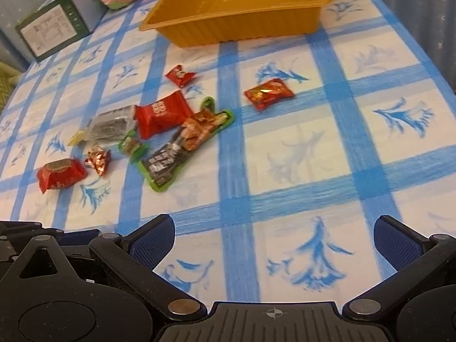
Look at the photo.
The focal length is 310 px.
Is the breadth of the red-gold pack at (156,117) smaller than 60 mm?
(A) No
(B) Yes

B

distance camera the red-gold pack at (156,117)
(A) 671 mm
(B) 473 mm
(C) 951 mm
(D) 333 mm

D

